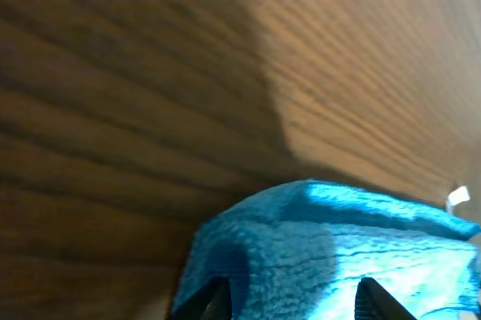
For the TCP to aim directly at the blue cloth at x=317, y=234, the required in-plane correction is 1.1cm right and 0.4cm up.
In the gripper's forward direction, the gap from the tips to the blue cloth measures 2.3cm.
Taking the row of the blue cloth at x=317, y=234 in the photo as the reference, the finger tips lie below it.
